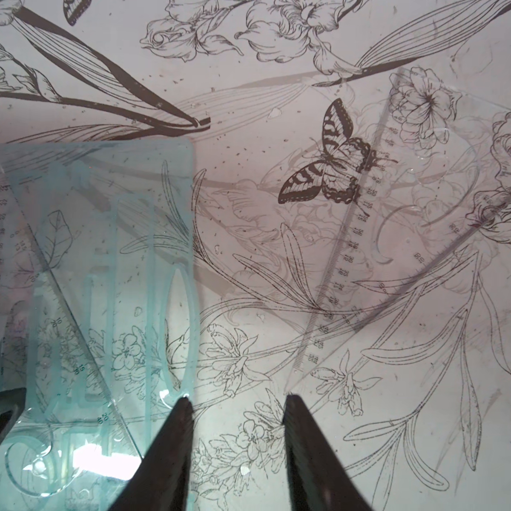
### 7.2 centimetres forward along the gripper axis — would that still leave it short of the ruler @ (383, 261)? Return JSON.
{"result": true}

